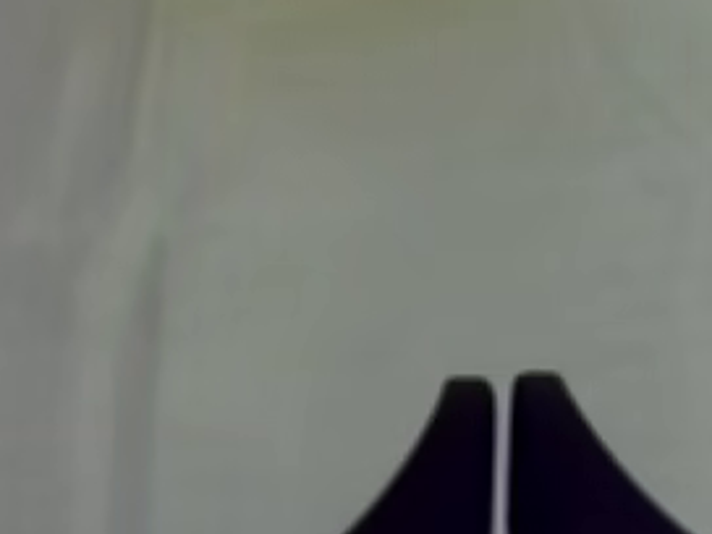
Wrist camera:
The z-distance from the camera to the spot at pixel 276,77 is 0.381 m.
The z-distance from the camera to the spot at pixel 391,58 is 0.382 m.
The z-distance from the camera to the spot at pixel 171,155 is 0.362 m.
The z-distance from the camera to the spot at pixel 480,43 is 0.385 m.
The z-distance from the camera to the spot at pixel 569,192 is 0.339 m.
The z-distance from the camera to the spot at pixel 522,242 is 0.329 m.
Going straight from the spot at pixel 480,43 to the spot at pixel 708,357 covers 0.157 m.
